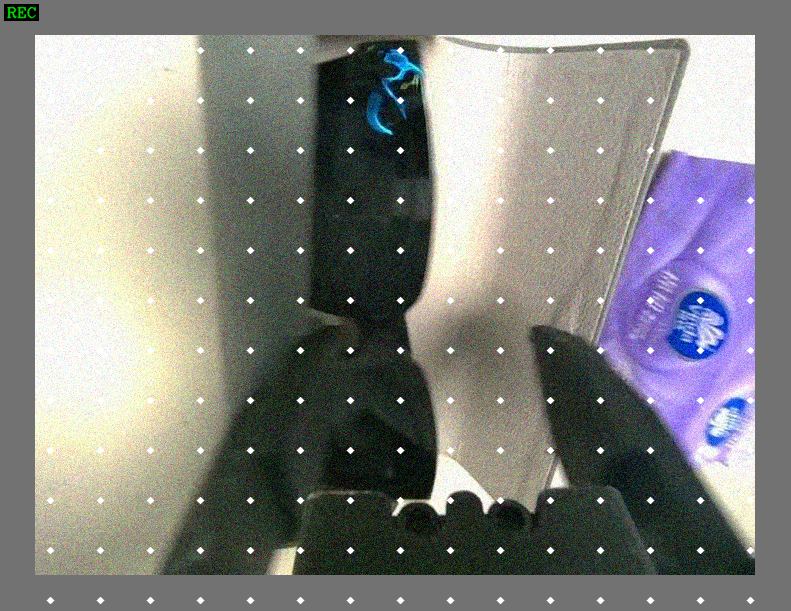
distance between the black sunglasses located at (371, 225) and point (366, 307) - 0.9 inches
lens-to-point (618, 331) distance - 7.6 inches
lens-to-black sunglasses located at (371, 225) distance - 4.6 inches
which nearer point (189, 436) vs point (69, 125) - Point (69, 125)
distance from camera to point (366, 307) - 4.8 inches
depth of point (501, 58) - 5.2 inches
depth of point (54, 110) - 3.7 inches
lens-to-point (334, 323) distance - 4.9 inches
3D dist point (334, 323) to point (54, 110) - 3.1 inches
